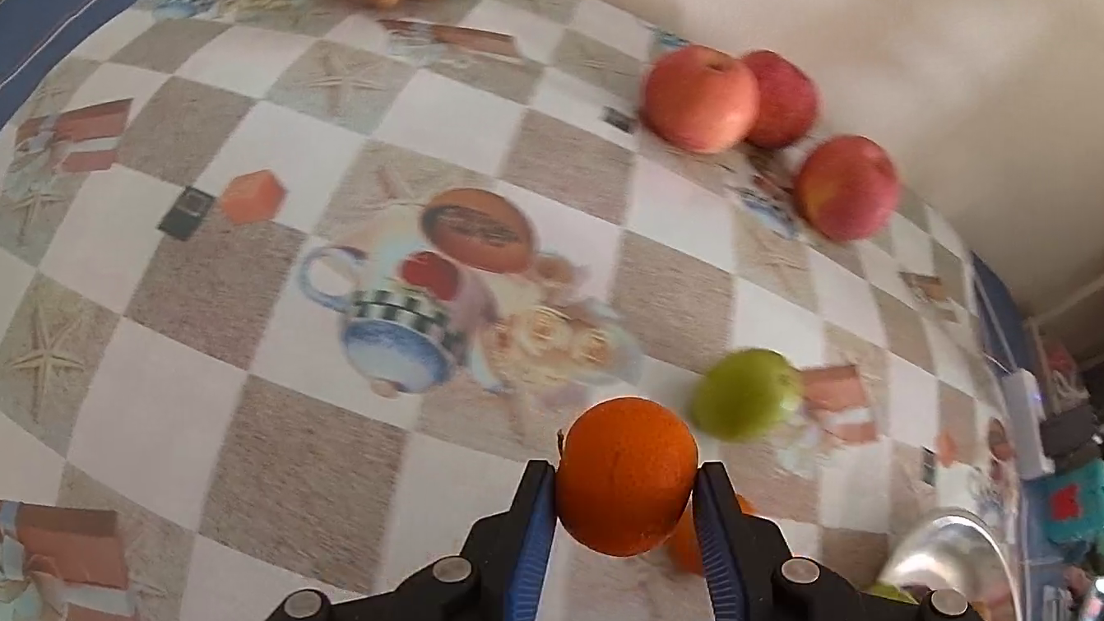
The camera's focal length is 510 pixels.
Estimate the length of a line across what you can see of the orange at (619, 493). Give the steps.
Real size: about 4.0 cm
Opposite edges: (604, 554), (643, 399)
Apparent size = sqrt((643 - 604)^2 + (554 - 399)^2) = 160 px
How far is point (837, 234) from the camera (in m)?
0.33
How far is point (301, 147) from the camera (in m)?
0.18
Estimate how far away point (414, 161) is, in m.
0.21
